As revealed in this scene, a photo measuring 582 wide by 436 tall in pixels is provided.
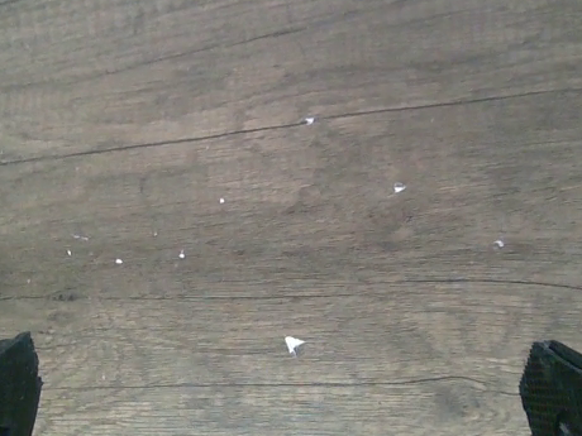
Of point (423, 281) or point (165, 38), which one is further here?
point (165, 38)

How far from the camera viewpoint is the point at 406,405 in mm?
219

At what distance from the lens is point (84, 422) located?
0.24 m

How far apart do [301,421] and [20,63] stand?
0.795ft

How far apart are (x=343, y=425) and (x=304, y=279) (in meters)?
0.07

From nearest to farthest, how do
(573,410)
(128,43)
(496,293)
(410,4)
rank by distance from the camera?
(573,410), (496,293), (410,4), (128,43)

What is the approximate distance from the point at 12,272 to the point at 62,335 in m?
0.04

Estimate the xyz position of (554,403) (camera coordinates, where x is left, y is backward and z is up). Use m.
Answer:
(-0.041, -0.079, -0.029)

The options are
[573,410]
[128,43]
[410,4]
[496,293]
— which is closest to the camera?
[573,410]

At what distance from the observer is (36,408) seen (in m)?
0.09

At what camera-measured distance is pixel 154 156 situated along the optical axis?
0.824ft

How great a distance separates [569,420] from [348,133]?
0.582 feet

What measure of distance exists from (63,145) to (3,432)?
20.5 centimetres

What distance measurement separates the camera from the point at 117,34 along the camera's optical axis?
26.4 cm

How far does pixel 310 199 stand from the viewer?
0.24 meters

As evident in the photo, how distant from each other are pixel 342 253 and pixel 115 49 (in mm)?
164

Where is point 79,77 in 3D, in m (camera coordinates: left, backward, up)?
(0.116, -0.264, 0.077)

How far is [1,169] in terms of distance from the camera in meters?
0.26

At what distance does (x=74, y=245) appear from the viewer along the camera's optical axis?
0.25m

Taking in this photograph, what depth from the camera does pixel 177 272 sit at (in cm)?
24.1

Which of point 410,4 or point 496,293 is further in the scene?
point 410,4

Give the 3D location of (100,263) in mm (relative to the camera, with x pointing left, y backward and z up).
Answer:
(96, -248, -23)
